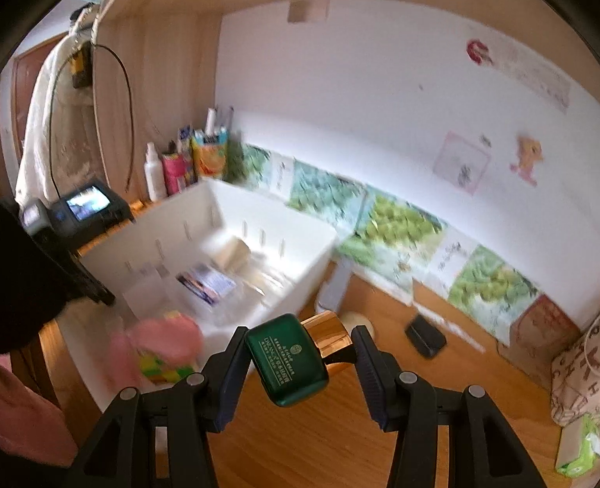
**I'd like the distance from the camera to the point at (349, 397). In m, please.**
0.218 m

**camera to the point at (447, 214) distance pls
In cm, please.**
32.8 cm

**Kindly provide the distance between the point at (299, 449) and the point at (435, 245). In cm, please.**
35.8 cm

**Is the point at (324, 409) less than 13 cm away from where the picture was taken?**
no

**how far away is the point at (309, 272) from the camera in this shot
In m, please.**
0.252 m

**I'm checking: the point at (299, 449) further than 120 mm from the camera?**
yes

